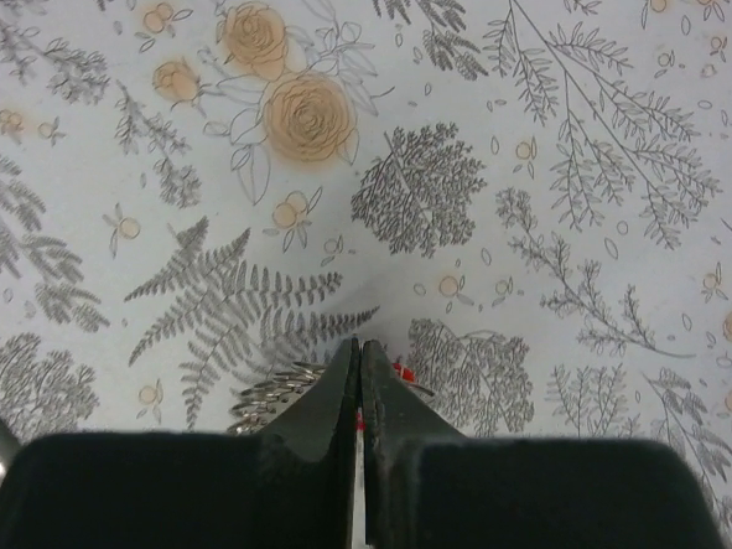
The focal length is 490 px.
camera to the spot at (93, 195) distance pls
about 0.205 metres

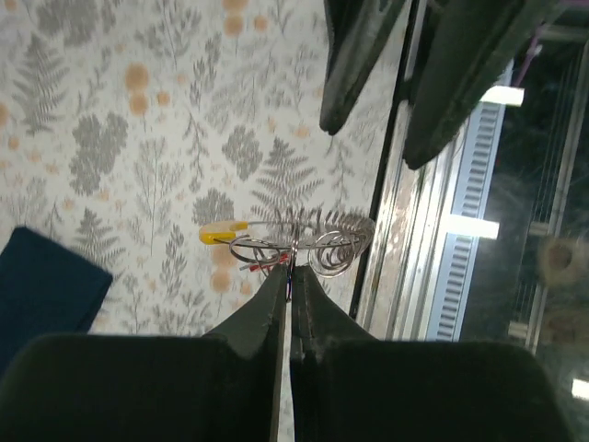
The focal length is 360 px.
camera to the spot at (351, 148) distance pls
about 0.472 metres

